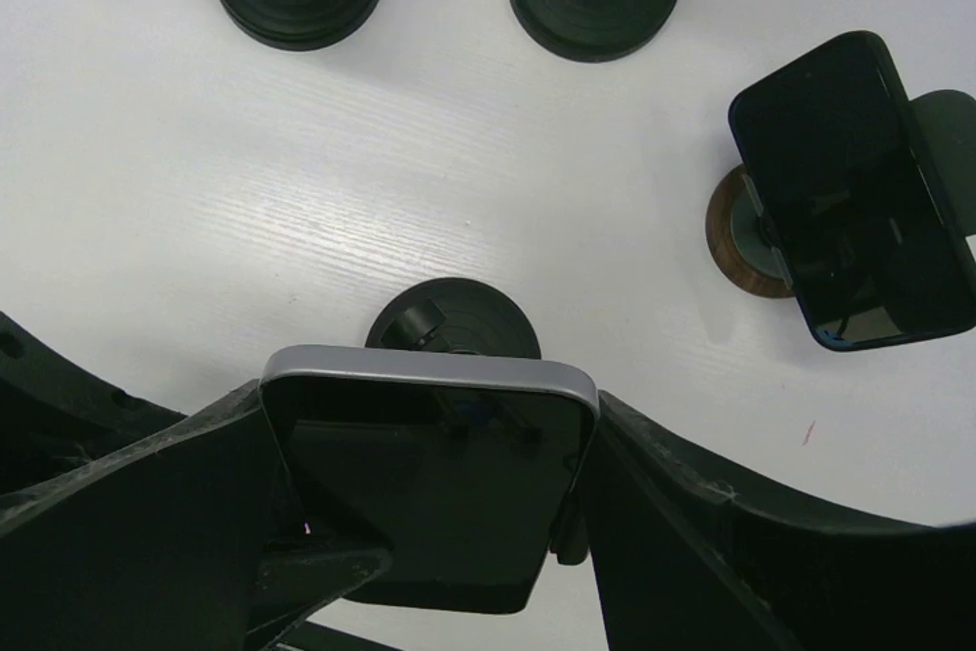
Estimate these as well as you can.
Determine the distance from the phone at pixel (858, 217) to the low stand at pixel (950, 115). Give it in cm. 5.3cm
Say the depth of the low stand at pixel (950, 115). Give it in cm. 25.6cm
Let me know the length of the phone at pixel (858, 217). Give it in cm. 14.9cm
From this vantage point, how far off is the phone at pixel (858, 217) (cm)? 28.6cm
